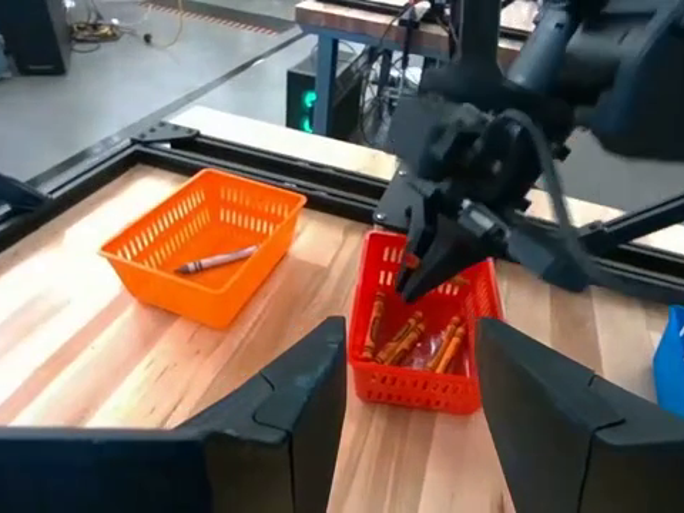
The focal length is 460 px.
Say whether the surface at (164, 335) sits closer to the lens than the grey crayon at (213, 262) does. Yes.
Say whether the surface at (614, 114) sits closer to the lens than the surface at (103, 90) does. Yes.
Say whether the surface at (101, 157) sits closer to the lens than the surface at (210, 262) does. No.
